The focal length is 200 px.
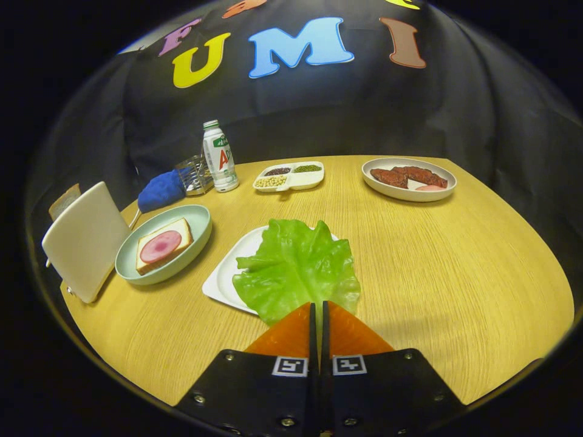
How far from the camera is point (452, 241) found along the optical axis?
0.668 feet

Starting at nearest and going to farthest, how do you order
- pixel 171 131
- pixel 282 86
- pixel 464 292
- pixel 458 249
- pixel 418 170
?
pixel 464 292 → pixel 458 249 → pixel 418 170 → pixel 282 86 → pixel 171 131

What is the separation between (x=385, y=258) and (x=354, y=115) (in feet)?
1.77

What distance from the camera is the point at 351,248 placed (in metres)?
0.24

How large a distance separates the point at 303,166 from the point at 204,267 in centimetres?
36.4

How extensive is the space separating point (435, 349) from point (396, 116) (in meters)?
0.67

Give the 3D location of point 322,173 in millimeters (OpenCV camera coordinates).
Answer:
(68, -116, 434)

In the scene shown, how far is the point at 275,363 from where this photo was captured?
0.197 ft

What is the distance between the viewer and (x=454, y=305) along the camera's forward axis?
0.13 meters

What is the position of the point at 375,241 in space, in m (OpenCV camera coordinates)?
(0.107, 0.035, 0.239)

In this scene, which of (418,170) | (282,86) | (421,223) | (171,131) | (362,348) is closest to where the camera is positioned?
(362,348)

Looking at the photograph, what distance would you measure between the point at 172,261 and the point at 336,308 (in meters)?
0.21

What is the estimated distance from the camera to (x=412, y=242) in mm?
222

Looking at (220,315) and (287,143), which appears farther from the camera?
(287,143)

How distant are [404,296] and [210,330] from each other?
0.667 feet

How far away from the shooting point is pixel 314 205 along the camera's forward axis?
350mm

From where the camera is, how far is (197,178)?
51.0 centimetres

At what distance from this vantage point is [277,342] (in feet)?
0.28

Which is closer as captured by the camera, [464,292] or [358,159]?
[464,292]

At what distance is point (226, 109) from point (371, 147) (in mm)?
579

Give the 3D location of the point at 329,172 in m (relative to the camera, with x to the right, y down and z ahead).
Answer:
(0.092, -0.133, 0.481)

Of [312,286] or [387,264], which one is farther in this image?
[387,264]

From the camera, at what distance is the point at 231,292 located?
0.20 meters
